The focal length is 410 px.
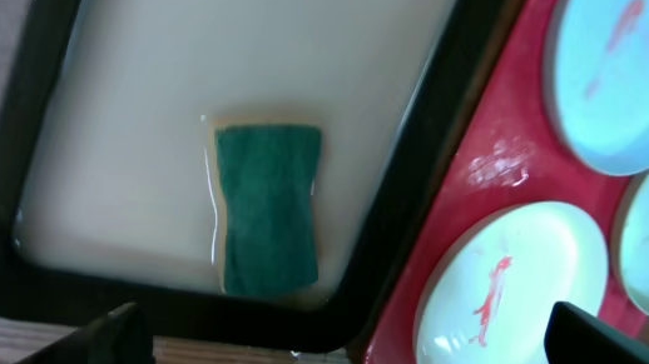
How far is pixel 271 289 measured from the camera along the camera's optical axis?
23.7 cm

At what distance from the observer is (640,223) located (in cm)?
34.3

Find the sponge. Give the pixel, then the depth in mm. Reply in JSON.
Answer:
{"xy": [268, 209], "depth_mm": 223}

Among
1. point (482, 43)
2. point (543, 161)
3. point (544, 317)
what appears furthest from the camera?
point (544, 317)

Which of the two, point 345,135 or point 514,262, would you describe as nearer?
point 345,135

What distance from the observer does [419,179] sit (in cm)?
22.6

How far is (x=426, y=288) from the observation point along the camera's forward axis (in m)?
0.286

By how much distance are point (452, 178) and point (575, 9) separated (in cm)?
14.1

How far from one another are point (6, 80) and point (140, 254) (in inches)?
3.88

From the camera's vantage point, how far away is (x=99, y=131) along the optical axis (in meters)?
0.197

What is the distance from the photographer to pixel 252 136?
8.46 inches

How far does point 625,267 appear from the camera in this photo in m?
0.354

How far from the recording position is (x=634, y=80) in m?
0.299

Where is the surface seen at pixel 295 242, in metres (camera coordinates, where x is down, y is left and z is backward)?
(0.034, 0.016, -0.235)

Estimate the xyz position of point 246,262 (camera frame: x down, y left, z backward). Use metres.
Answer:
(0.045, 0.043, -0.230)

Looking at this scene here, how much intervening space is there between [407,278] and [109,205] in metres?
0.188

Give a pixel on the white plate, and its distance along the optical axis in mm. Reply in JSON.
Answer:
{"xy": [513, 305], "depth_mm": 324}

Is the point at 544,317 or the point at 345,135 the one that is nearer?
the point at 345,135

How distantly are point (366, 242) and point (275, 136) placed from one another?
8.6 cm
